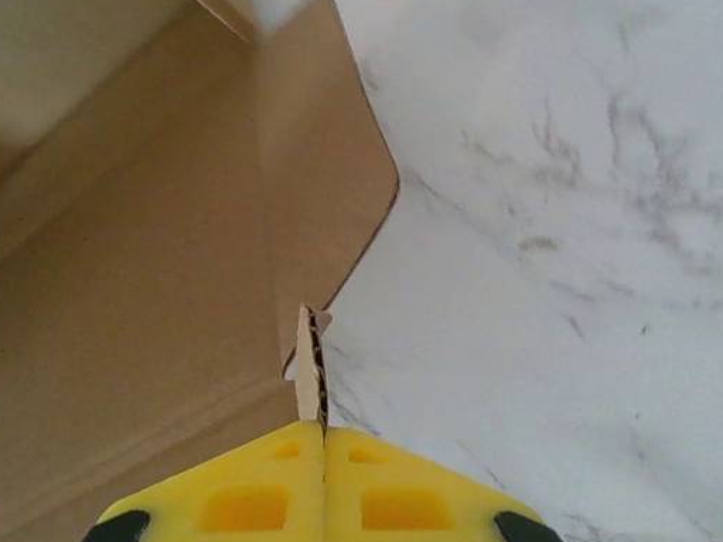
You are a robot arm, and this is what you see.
the paper box at <111, 321> sideways correction = left 3.8 in
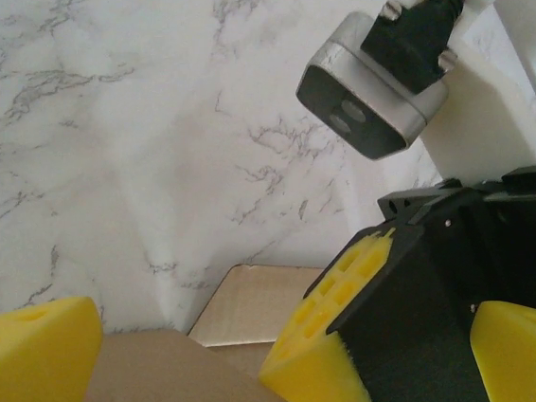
the black plug at <411, 35> sideways correction = right 1.3 in
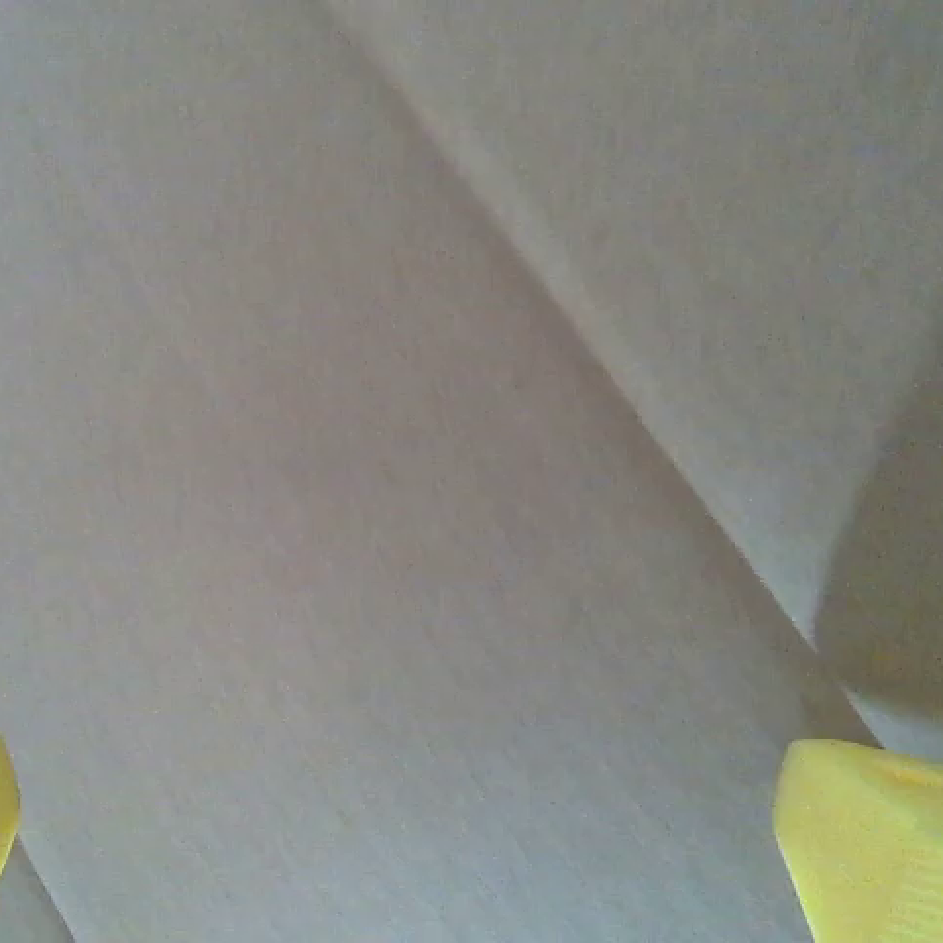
the sheet at <354, 494> sideways correction = left 0.3 in
